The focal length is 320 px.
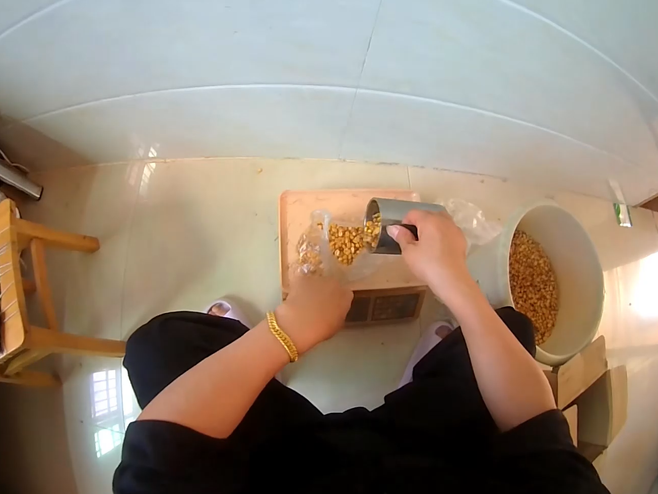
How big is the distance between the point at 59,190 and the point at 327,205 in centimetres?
91.4

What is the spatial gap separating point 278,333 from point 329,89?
0.508 meters

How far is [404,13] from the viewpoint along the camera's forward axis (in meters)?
0.397

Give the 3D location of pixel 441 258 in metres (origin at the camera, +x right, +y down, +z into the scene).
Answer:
(0.126, 0.013, 0.337)

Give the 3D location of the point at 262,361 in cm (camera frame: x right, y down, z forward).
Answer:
(-6.2, 10.8, 28.0)

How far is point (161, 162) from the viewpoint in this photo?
809mm

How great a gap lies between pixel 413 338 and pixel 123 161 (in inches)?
38.79

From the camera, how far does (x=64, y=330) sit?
636 mm

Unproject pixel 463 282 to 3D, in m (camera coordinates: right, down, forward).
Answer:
(0.152, 0.040, 0.331)

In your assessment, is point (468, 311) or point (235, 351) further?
point (468, 311)

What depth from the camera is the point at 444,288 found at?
0.332m

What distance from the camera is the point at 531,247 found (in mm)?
654

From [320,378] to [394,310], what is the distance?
0.789 ft

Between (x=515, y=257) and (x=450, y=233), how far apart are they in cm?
42.8

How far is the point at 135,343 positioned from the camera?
0.288 metres

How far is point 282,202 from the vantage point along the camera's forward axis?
2.261ft

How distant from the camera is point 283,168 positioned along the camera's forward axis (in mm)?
854

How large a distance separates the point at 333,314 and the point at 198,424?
0.193m

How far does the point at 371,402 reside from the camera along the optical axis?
69.5cm
